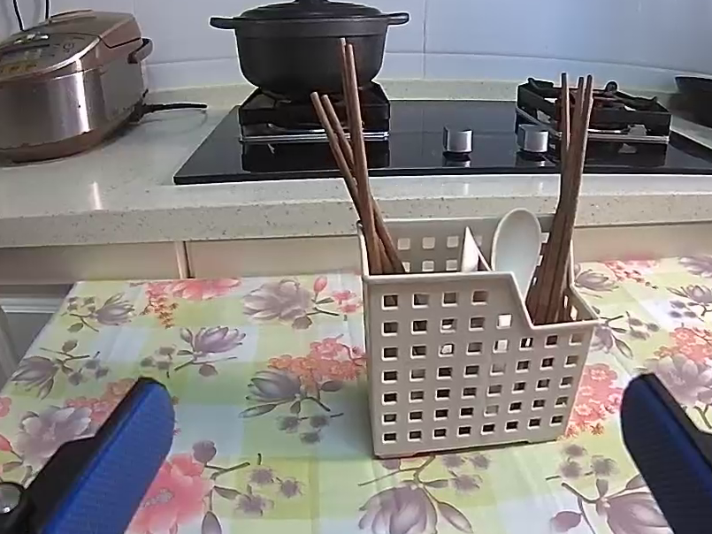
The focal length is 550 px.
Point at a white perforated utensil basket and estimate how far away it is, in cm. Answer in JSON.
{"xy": [461, 368], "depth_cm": 32.7}
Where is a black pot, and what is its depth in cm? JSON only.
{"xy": [289, 45], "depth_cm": 70.3}
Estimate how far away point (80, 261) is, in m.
0.56
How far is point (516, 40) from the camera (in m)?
1.10
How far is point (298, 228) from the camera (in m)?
0.56
